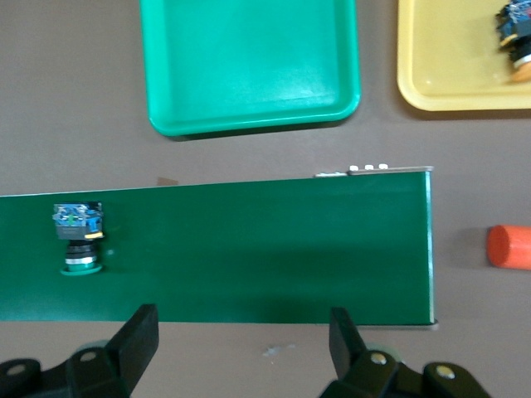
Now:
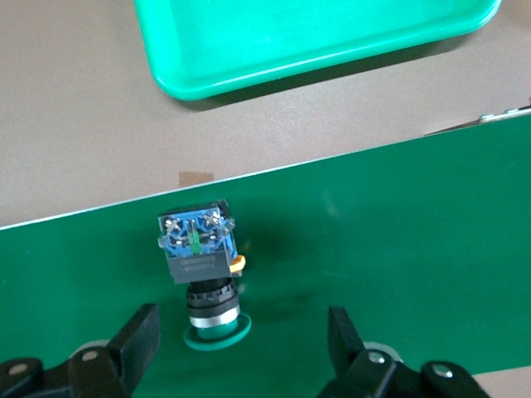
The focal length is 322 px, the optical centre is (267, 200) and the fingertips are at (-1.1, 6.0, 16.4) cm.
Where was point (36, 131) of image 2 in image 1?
[78, 139]
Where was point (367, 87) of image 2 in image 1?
[279, 141]
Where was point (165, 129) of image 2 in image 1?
[154, 150]
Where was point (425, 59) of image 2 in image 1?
[317, 129]
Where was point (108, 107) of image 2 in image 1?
[122, 131]
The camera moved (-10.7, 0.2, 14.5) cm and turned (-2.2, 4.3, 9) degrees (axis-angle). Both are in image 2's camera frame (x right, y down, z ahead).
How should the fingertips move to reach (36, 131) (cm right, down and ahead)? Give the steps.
Match in image 1: (78, 139)
Lens distortion: small
With the camera's turn undone = (78, 139) rotated by (2.2, -4.3, -9) degrees = (34, 157)
Shift in y = 157 - 131 = 26 px
Pixels from centre = 157 - 200 = -43 px
Depth = (focal length * move down - pixels from centre * move ahead) / shift = (322 * 0.2 - (-43) * 14.5) / 26 = (64.4 - (-623.5)) / 26 = 687.9 / 26 = 26.5 cm
Right of the camera ≈ -19.2 cm
Down from the camera ≈ -5.8 cm
Offset = (right, down, depth) - fingertips = (-19.2, -5.8, 26.5) - (-1.1, 6.0, 16.4) = (-18.1, -11.8, 10.1) cm
Between the fingers? no
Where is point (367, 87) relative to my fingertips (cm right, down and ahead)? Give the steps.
Match in image 1: (279, 141)
Lens distortion: small
With the camera's turn undone = (279, 141) rotated by (2.2, -4.3, -9) degrees = (244, 129)
Shift in x = 244 - 367 = -123 px
Pixels from centre = 244 - 267 = -23 px
Depth = (focal length * move right - pixels from centre * move ahead) / shift = (322 * (-10.7) - (-23) * 14.5) / (-123) = (-3445.4 - (-333.5)) / (-123) = -3111.9 / (-123) = 25.3 cm
Right of the camera = (x - centre x) * depth / focal length = (367 - 267) * 25.3 / 322 = 7.9 cm
Down from the camera = (y - centre y) * depth / focal length = (87 - 200) * 25.3 / 322 = -8.9 cm
Offset = (right, down, depth) - fingertips = (7.9, -8.9, 25.3) - (-1.1, 6.0, 16.4) = (9.0, -14.9, 8.9) cm
Between the fingers? no
